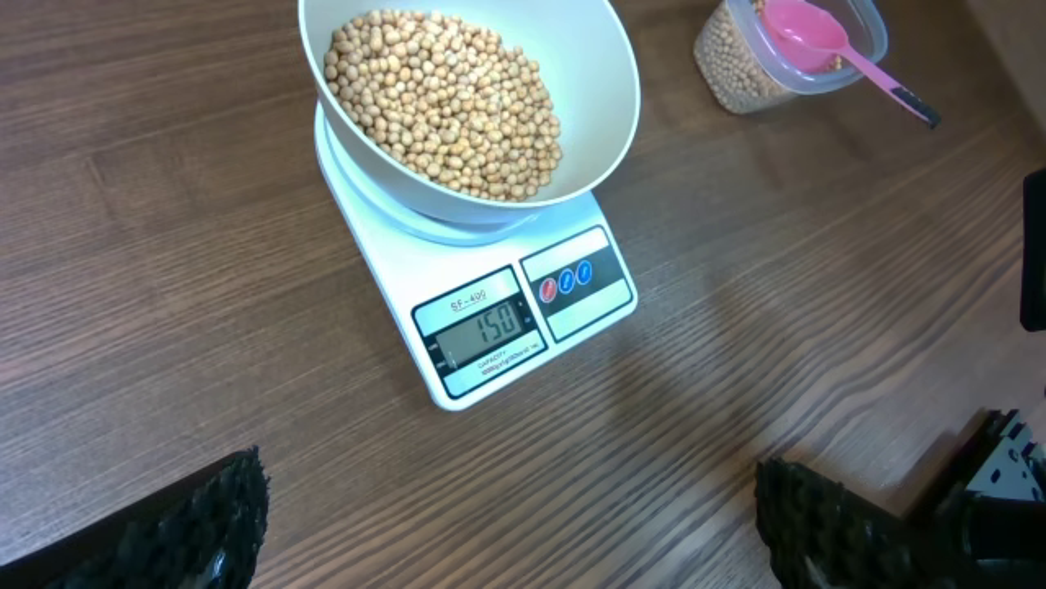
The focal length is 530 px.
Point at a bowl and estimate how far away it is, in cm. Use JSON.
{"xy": [567, 33], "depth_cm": 30.4}
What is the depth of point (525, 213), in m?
0.252
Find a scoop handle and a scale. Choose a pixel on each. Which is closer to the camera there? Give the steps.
Scoop handle: pixel (902, 95), depth ≈ 40.2 cm
Scale: pixel (499, 292), depth ≈ 30.7 cm
Comparison: 30.7 < 40.2
Answer: scale
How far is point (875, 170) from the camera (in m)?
0.517
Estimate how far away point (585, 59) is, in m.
0.302
